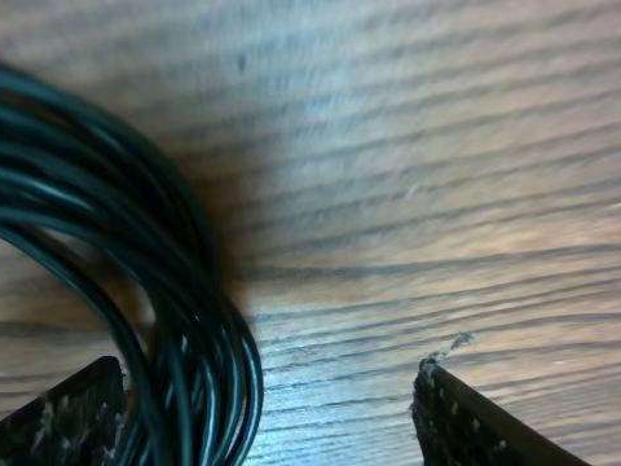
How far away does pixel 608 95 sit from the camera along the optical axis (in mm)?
123

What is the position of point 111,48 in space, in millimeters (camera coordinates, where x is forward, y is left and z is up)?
(94, 46, 43)

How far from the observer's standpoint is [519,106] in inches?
4.64

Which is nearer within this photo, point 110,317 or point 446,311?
point 110,317

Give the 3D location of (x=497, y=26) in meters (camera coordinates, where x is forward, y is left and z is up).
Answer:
(0.112, -0.048, 0.053)

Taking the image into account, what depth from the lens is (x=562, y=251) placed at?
0.426ft

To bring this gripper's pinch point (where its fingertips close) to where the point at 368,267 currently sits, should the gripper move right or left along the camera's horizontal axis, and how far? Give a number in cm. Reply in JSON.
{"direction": "right", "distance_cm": 2.5}

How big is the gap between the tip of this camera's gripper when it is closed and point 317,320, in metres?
0.028

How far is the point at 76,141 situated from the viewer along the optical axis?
9.5 cm

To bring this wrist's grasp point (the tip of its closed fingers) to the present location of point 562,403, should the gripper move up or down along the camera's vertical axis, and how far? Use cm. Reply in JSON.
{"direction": "down", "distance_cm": 2.1}

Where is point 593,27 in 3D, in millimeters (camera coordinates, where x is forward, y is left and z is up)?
(118, -75, 54)

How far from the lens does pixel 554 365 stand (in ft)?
0.453

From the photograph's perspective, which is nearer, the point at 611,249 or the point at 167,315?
the point at 167,315

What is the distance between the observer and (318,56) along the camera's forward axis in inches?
4.09

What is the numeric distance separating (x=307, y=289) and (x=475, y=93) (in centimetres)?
6.8

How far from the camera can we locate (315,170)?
0.109 m

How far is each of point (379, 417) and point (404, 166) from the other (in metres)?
0.075

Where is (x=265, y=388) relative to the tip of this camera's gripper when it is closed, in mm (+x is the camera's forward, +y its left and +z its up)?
(24, 4, -11)

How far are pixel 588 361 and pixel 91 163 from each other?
158 mm

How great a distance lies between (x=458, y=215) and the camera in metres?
0.121

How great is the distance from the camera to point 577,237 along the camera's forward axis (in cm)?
13.0

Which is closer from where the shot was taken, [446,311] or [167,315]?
[167,315]

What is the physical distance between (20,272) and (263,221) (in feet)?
0.205

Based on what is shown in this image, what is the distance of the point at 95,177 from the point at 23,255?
2.7 centimetres

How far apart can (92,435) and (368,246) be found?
0.257 ft
